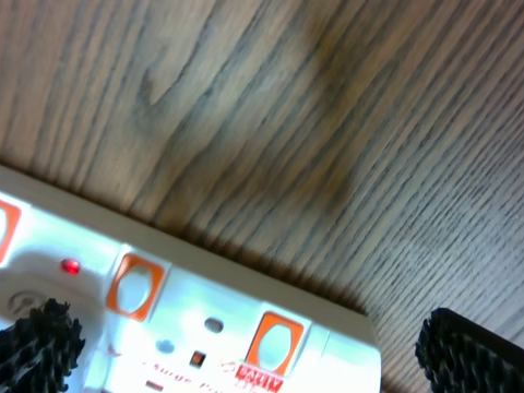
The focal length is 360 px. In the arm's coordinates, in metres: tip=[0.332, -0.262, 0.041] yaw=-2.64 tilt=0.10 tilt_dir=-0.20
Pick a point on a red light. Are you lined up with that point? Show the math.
Red light: at (69, 263)
Where the gripper would land: (266, 242)
Offset right in the picture ≈ -0.067 m
Offset up in the picture ≈ 0.001 m
Picture right, in the arm's axes = (cos(yaw), sin(yaw)) = (cos(-2.64), sin(-2.64)) = (-0.877, -0.481)
Picture up, in the arm's axes = (-sin(yaw), cos(yaw)) = (0.481, -0.877)
Move = offset right × picture right + offset up × picture up = -0.067 × (-0.877, -0.481) + 0.001 × (0.481, -0.877) = (0.059, 0.031) m
New position = tip + move = (0.332, -0.262) + (0.059, 0.031) = (0.391, -0.231) m
Length of the move = √(0.059² + 0.031²) = 0.067 m
Lined up (within 0.02 m)? 0.067 ≥ 0.02, so no
